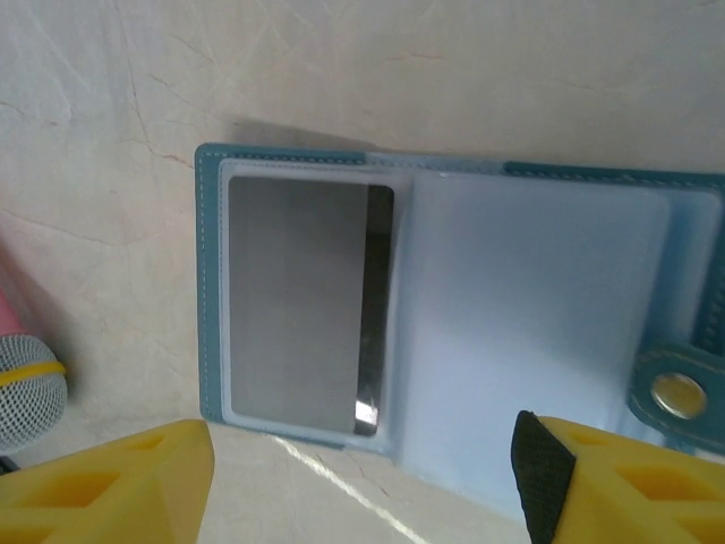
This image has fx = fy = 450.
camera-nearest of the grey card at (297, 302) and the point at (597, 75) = The point at (597, 75)
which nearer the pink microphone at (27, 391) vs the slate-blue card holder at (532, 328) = The slate-blue card holder
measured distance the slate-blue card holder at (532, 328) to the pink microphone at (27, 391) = 22 cm
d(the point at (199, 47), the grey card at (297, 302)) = 10 cm
